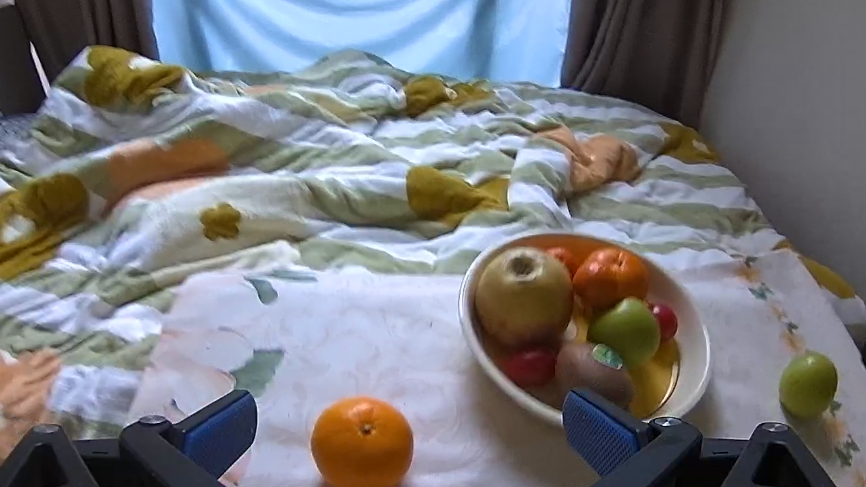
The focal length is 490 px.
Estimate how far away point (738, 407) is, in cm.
31.3
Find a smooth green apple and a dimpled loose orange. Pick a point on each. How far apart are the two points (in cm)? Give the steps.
Smooth green apple: at (626, 332), depth ≈ 30.6 cm
Dimpled loose orange: at (360, 445), depth ≈ 24.7 cm
Difference across the image ≈ 17.8 cm
Depth difference = 30.6 - 24.7 = 5.9 cm
Total distance = √(difference across the image² + depth difference²) = √(17.8² + 5.9²) = 18.8 cm
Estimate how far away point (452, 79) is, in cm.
126.0
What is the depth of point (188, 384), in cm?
31.7
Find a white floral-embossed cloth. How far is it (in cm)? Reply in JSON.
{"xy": [408, 342], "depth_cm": 35.7}
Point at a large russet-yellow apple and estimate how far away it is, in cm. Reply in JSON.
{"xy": [522, 297], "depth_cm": 31.8}
